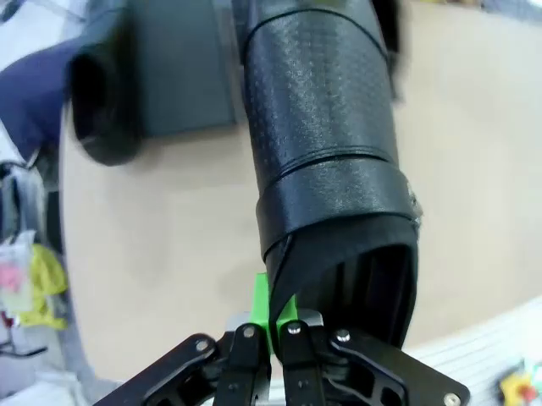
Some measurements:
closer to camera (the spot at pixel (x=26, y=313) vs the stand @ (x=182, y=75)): the stand @ (x=182, y=75)
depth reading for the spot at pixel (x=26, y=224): 119.6 cm
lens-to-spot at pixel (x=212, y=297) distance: 40.4 cm
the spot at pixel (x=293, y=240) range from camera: 10.9 cm
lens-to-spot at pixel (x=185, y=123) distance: 36.6 cm
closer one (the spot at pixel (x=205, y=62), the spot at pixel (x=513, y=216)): the spot at pixel (x=205, y=62)
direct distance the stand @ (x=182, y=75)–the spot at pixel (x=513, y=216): 56.4 cm
